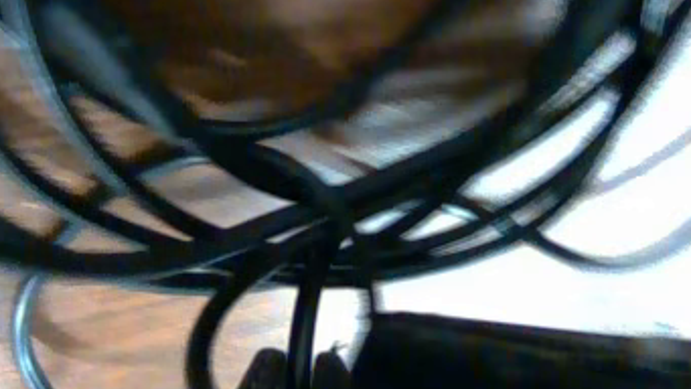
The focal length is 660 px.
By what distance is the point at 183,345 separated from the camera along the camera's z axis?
143 millimetres

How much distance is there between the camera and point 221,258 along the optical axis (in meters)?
0.12

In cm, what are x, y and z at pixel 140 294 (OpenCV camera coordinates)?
(-4.0, 2.0, 12.9)

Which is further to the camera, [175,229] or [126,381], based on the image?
[126,381]

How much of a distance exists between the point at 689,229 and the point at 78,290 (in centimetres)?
15.4

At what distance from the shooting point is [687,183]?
16.6 cm

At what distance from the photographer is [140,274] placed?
0.12 metres

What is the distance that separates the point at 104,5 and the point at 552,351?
7.7cm

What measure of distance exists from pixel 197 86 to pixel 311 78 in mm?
19

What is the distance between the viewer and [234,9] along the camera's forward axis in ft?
0.31

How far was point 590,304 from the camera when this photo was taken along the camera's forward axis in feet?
0.62

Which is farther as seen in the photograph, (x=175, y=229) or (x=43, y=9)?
(x=175, y=229)

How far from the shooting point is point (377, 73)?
0.369ft

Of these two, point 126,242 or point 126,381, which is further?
point 126,381

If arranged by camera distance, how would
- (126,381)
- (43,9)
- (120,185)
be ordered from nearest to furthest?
(43,9) < (120,185) < (126,381)

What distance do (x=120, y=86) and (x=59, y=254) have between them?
36mm

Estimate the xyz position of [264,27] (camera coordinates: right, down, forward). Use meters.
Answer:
(-0.013, -0.026, 0.099)

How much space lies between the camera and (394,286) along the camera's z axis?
0.492ft

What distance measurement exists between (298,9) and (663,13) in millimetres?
72

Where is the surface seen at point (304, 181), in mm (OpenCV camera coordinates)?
(-7, -2, 119)

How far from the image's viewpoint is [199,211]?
11.9cm

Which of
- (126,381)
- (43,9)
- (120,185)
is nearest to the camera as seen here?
(43,9)

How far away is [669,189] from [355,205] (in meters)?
0.09
